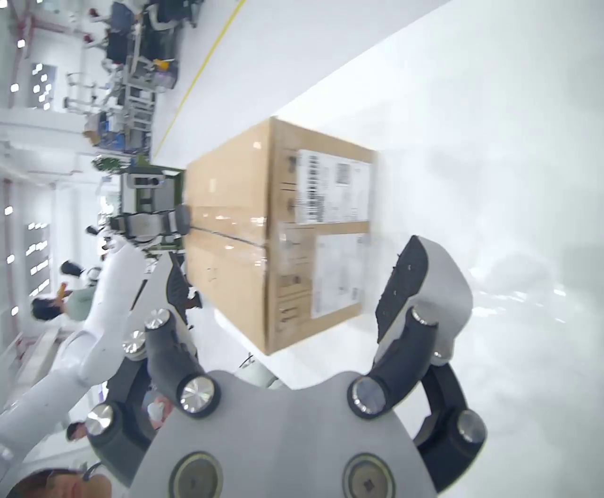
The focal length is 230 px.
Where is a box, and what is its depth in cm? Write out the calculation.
Pixel: (321, 211)
Edge pixels: (267, 353), (282, 122)
Size in the image = sqrt((282 - 267)^2 + (353 - 122)^2) = 231 px
Actual size ≈ 23.1 cm
Depth = focal length * actual size / size in the image = 230 * 23.1 / 231 = 23.0 cm
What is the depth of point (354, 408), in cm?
5.4
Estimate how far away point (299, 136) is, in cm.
22.1
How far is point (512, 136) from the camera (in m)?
0.18
